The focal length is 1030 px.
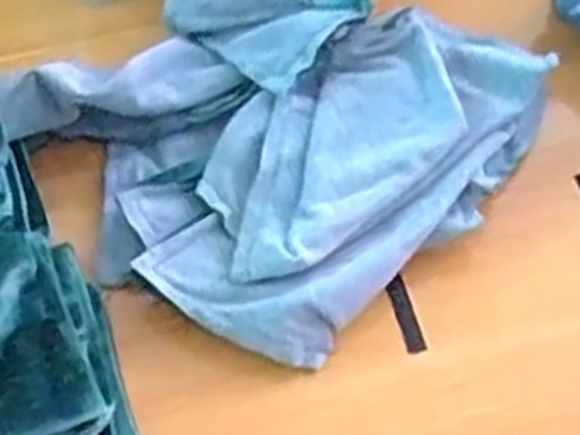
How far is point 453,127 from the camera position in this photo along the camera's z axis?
49.3 cm

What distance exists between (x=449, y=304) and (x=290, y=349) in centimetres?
8.2

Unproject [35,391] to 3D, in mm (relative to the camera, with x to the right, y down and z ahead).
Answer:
(-101, 69, 407)

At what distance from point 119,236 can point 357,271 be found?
11.7 centimetres

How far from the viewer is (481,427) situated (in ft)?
1.483

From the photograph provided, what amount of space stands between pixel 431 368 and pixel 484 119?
0.422ft

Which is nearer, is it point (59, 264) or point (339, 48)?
point (59, 264)

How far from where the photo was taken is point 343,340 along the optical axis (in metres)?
0.467

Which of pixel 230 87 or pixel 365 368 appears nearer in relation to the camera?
pixel 365 368

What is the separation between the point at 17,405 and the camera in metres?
0.404

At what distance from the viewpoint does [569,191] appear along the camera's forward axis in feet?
1.709

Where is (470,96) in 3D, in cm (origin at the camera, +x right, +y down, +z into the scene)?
(9.0, -6.0, 51.6)

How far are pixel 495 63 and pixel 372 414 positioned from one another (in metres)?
0.190

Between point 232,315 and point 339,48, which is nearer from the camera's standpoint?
point 232,315

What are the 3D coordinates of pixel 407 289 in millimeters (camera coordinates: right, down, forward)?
(56, 34, 488)

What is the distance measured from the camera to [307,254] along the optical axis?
0.455 metres

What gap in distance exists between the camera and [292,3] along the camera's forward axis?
517 millimetres

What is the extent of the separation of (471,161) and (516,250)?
48 mm

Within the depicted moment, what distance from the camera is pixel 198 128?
0.525m

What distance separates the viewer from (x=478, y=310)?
1.580 feet

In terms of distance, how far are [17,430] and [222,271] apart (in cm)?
11.9
